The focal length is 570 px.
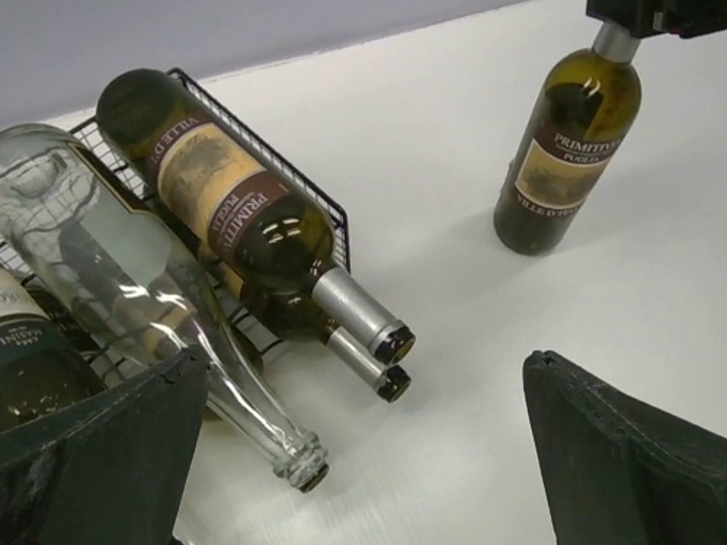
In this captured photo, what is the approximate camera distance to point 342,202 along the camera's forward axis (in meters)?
0.59

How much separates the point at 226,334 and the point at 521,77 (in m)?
0.52

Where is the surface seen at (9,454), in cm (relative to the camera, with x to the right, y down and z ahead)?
(-5.1, 2.6, 8.4)

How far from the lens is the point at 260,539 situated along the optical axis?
1.430 feet

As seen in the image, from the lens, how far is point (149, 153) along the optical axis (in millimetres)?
406

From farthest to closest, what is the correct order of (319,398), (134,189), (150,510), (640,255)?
1. (640,255)
2. (319,398)
3. (134,189)
4. (150,510)

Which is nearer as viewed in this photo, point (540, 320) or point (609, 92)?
point (609, 92)

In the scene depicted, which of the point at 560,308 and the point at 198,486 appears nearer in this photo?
the point at 198,486

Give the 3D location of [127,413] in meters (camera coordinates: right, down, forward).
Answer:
(-0.043, 0.026, 0.106)

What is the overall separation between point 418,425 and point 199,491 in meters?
0.18

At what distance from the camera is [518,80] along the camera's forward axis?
2.268 feet

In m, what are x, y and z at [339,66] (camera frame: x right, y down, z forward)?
(-0.028, -0.248, 0.694)

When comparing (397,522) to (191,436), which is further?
(397,522)

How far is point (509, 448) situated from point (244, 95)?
478mm

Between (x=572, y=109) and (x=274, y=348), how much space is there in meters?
0.32

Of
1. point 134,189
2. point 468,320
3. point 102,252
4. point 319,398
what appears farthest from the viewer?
point 468,320

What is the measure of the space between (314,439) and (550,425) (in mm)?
226

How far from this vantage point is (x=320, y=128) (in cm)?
64.4

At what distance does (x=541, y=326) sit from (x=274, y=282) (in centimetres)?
27.6

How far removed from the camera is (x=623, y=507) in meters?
0.09

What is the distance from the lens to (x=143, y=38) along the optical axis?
2.013 feet

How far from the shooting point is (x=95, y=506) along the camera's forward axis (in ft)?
0.31

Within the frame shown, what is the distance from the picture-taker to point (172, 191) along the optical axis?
1.300 ft
